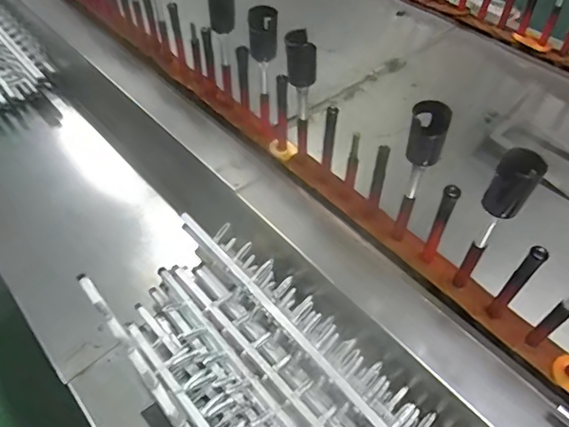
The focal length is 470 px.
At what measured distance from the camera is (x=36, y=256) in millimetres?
1109

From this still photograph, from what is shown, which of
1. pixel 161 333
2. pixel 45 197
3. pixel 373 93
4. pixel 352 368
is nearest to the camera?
pixel 352 368

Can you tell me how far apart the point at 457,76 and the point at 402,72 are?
0.149 meters

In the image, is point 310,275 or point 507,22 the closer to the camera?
point 310,275

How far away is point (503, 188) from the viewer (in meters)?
0.476

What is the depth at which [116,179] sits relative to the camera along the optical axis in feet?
3.999

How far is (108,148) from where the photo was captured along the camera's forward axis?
123.3cm

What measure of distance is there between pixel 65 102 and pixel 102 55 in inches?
6.31

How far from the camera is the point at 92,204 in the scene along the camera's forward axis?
118.2 centimetres

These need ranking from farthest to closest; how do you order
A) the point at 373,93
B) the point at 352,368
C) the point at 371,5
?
the point at 371,5 → the point at 373,93 → the point at 352,368

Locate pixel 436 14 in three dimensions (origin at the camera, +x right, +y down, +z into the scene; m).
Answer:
(0.376, -0.492, 1.158)

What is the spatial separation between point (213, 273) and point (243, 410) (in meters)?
0.229

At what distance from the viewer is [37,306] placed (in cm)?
107.2

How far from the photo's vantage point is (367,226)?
0.706 metres

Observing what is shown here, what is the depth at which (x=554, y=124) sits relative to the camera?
1.023 meters

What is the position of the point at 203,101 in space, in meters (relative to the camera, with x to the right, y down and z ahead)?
(-0.159, -0.221, 0.923)

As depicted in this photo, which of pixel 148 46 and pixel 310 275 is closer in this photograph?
pixel 310 275

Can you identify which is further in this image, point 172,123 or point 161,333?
point 172,123

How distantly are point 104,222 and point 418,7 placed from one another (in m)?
0.958

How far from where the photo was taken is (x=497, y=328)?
0.592m

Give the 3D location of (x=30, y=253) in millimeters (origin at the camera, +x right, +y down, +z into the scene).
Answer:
(-602, 94, 1108)

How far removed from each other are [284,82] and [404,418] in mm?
501

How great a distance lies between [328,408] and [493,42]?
87.5 cm
